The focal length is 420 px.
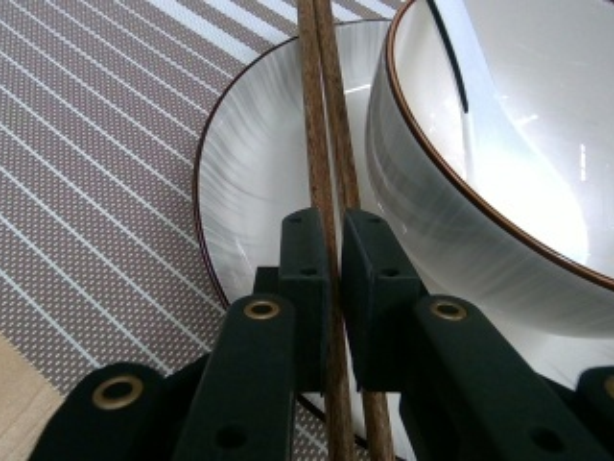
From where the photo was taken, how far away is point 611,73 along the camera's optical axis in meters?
0.14

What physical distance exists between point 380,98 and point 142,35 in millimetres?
154

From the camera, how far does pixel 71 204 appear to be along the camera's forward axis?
0.15 m

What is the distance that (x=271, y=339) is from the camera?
0.06m

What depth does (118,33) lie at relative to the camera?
20.3 cm

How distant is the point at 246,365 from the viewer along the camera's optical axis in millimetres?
59

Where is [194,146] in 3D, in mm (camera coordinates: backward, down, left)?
(-174, -35, 48)

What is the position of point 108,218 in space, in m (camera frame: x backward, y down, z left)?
(-0.152, -0.005, 0.074)

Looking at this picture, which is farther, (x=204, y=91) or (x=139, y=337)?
(x=204, y=91)

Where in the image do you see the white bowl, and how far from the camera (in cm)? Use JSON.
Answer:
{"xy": [547, 173], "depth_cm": 14.0}

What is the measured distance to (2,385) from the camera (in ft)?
0.40

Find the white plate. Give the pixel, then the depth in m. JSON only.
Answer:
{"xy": [256, 164], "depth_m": 0.158}

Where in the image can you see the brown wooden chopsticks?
(327, 123)

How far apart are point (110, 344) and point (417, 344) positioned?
10.3 centimetres

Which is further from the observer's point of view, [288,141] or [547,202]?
[288,141]

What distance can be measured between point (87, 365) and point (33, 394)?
0.63 inches

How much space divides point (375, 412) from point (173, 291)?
0.276 ft

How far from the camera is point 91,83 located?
0.602ft

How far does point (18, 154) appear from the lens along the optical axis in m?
0.16

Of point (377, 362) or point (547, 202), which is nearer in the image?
point (377, 362)
